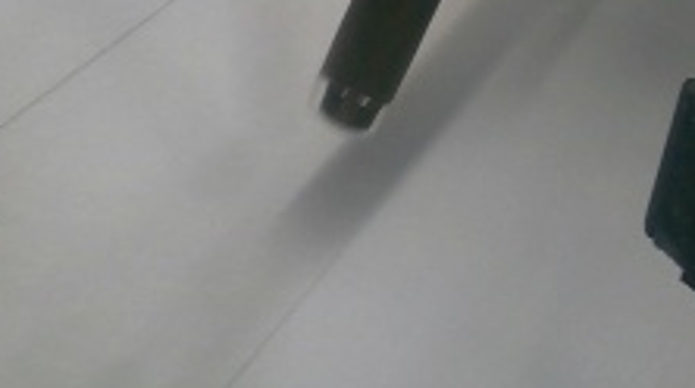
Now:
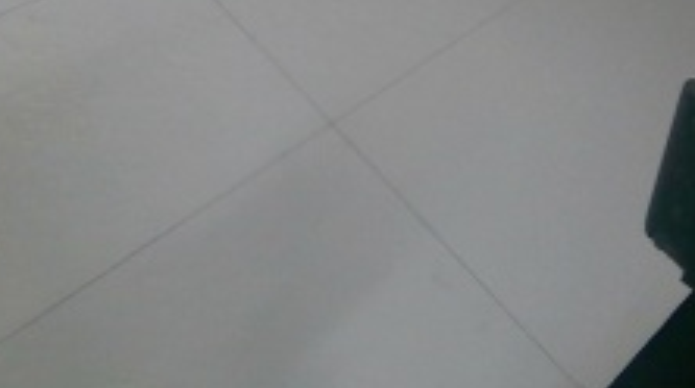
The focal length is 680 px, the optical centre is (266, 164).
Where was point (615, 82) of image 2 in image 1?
[475, 364]
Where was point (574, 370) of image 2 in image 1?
out of view
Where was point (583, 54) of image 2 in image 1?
[432, 327]
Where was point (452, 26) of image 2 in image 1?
[251, 329]
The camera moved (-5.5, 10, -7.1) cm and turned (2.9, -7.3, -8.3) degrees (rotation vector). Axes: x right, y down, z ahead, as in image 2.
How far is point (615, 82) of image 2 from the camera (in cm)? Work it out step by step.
Match in image 1: (475, 364)
Lens distortion: small
Without the rotation = (475, 364) rotated by (-2.9, 7.3, 8.3) degrees = (542, 449)
Disparity in y = 449 − 82 = 367 px
Pixels from centre = 449 − 164 = 285 px
Depth = (focal length × move down − pixels from centre × move ahead) ÷ disparity = (680 × 10 − 285 × (-7.1)) ÷ 367 = (6800 − (-2023.5)) ÷ 367 = 8823.5 ÷ 367 = 24.0 cm
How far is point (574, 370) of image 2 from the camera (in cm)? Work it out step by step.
Match in image 1: out of view, so can't triangulate
Depth ≈ 18.5 cm
